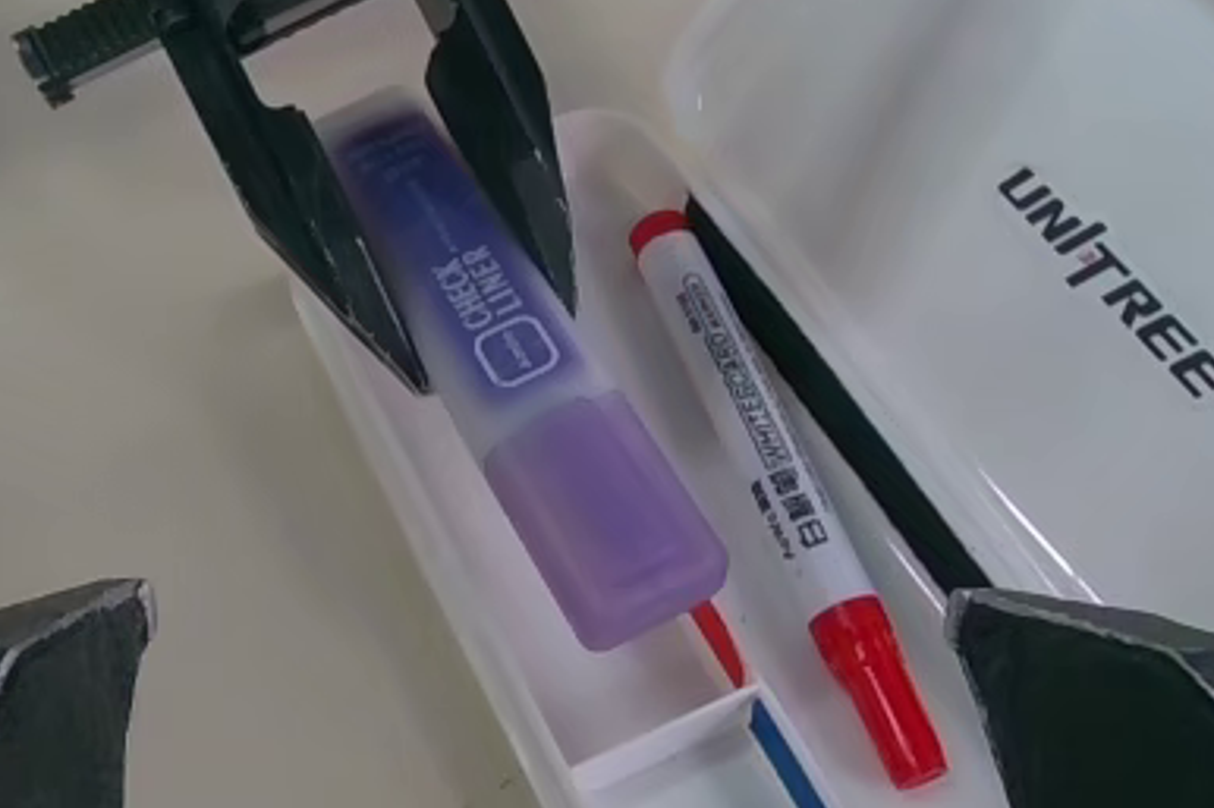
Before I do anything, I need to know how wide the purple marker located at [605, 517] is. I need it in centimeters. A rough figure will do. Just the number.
2
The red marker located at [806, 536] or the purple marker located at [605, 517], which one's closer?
purple marker
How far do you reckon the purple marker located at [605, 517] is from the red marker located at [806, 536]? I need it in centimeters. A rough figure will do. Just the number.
6
